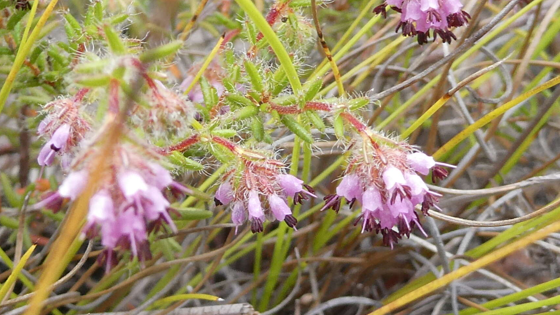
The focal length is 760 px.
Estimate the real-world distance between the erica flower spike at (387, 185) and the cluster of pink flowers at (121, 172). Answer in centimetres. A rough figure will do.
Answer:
5 cm
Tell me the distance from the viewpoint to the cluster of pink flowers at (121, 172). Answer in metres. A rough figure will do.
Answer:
0.12 m
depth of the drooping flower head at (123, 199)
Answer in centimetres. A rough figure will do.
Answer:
13 cm
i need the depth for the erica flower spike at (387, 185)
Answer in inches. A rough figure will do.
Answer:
6 in
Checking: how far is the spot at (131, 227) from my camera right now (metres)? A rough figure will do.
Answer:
0.13 m
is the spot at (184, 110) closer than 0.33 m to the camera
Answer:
yes
